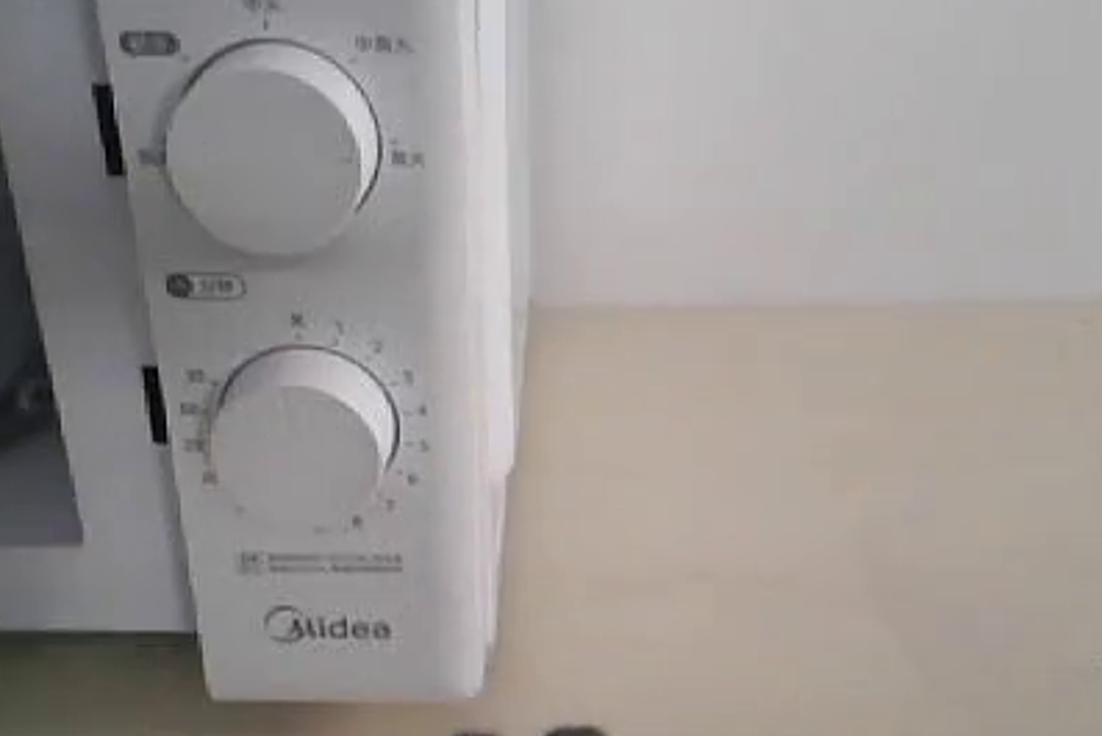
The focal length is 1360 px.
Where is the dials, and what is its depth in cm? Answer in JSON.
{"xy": [273, 145], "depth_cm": 30.2}
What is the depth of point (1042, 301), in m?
0.706
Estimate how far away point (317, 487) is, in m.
0.350
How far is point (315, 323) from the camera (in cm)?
33.9
